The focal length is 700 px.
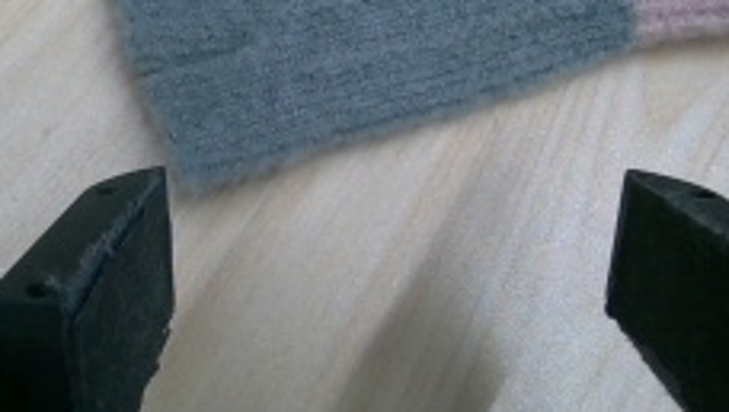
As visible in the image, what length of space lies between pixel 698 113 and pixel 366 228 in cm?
8.0

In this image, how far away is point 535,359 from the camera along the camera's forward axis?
0.13 m

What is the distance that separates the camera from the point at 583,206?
0.460 feet

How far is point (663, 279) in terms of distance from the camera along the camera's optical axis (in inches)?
3.47

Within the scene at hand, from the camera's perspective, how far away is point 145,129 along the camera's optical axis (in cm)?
12.7

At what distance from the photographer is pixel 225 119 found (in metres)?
0.13

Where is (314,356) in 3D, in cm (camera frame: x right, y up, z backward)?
(-0.9, -2.6, -12.0)

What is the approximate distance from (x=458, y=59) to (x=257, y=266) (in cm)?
5.8

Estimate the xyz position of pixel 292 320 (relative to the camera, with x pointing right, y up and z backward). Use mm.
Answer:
(-13, -20, -121)

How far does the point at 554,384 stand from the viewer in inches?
5.00

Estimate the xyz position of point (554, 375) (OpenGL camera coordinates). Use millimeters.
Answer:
(34, -30, -128)

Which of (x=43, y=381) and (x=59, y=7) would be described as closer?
(x=43, y=381)

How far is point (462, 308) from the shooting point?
0.13 meters

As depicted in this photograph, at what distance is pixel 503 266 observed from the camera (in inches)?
5.21

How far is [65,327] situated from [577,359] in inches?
3.77

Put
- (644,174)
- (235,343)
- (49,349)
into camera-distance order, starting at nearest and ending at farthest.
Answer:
(49,349), (644,174), (235,343)

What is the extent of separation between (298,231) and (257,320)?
18 millimetres

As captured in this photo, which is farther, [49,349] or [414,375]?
[414,375]

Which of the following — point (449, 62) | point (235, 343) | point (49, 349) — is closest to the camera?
point (49, 349)

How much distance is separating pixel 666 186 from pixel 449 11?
6.6cm

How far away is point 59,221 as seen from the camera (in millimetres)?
74

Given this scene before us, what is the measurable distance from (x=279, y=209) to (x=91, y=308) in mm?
64

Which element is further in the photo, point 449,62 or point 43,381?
point 449,62
